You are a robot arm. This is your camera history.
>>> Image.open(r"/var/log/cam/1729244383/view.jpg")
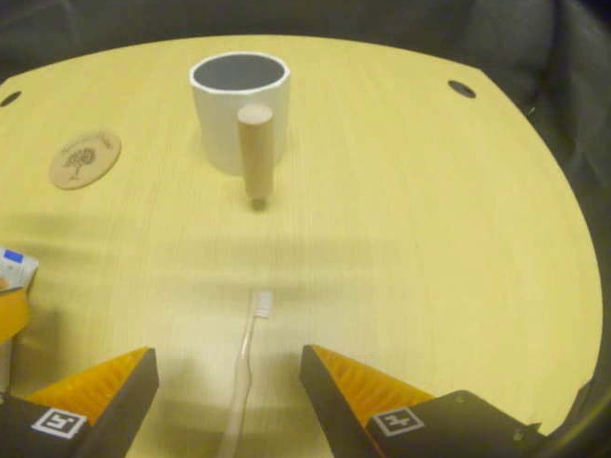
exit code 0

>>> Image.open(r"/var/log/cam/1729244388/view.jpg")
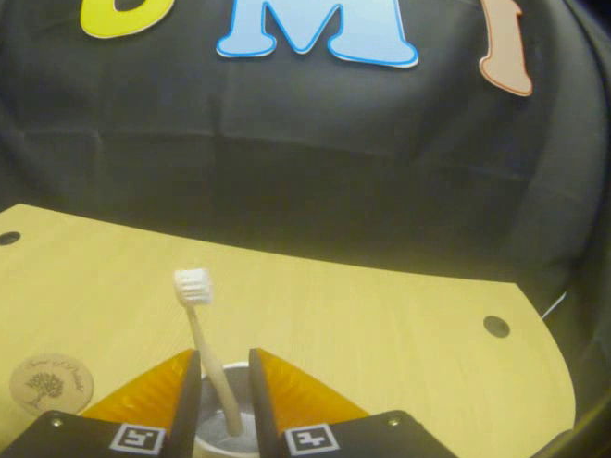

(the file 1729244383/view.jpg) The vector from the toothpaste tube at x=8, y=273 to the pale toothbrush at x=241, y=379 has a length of 0.219 m.
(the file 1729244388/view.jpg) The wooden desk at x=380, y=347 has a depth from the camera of 0.319 m.
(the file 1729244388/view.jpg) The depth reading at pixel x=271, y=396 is 0.101 m.
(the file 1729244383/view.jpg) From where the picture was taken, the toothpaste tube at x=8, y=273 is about 0.152 m away.
